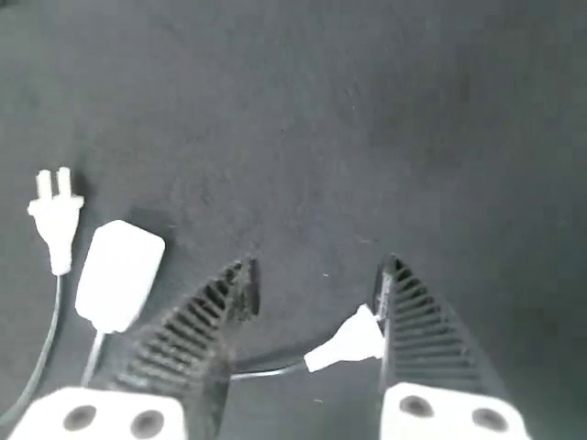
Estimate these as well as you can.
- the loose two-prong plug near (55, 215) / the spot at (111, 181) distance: 3 cm.
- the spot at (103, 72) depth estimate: 21 cm.
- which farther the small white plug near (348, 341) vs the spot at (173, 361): The small white plug near (348, 341).
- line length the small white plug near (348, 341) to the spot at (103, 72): 18 cm.
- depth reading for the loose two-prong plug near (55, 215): 20 cm.
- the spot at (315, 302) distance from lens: 21 cm.
